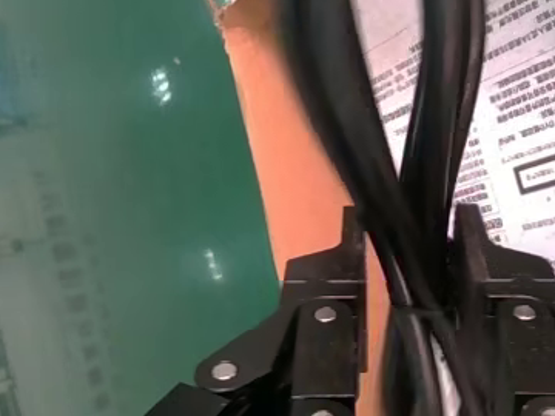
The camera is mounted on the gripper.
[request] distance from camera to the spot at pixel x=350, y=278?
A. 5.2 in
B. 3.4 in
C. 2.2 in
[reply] A
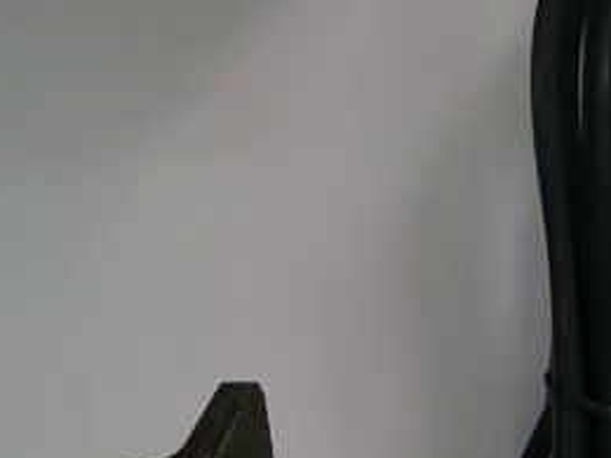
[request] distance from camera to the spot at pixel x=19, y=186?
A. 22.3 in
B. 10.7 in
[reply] B
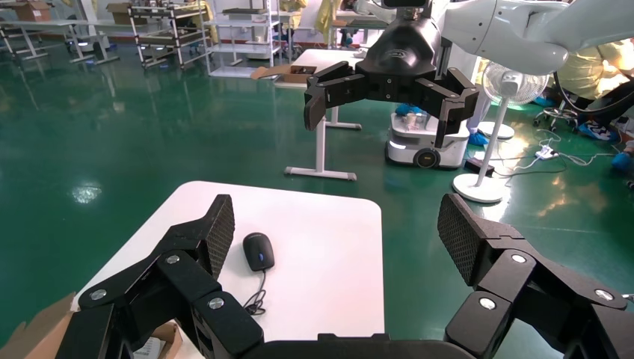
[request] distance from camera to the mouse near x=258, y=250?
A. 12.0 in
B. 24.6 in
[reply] B
